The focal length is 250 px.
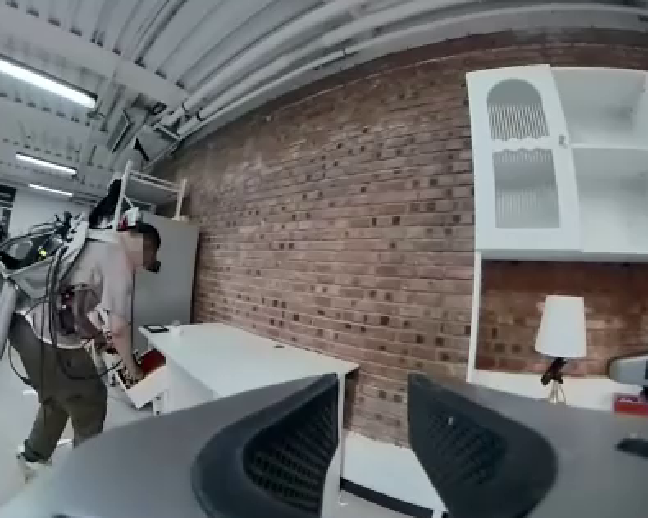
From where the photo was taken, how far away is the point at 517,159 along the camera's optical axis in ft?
1.847

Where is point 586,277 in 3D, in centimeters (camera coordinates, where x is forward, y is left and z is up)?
(61.7, -97.0, -7.9)

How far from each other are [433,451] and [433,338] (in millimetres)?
1009

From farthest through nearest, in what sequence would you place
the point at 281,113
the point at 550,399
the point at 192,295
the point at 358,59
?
the point at 192,295, the point at 281,113, the point at 358,59, the point at 550,399

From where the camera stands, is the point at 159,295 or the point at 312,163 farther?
the point at 159,295

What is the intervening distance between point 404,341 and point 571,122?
3.959ft

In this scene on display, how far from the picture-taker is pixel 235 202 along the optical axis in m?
1.949

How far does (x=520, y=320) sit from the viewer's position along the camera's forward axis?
76.0 cm

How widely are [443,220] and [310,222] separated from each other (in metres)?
0.750

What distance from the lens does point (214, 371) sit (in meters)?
0.976

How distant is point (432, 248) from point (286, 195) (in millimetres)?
996

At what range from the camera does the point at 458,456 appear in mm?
70

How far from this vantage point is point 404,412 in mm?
1003

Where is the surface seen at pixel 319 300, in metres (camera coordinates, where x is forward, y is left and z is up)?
(1.347, 0.029, -0.227)

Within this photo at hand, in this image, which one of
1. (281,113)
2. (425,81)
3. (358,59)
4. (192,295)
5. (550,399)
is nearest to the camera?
(550,399)

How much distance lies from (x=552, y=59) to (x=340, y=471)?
240.5 centimetres

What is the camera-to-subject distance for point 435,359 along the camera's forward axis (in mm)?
950

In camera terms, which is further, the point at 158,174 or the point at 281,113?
the point at 158,174

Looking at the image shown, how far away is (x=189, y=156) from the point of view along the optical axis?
8.939 feet

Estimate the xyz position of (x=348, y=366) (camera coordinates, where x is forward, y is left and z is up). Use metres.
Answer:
(1.147, -0.108, -0.522)

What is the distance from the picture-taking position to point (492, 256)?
2.369 feet

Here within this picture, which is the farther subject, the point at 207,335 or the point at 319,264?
the point at 207,335

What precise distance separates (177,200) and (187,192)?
0.585 ft
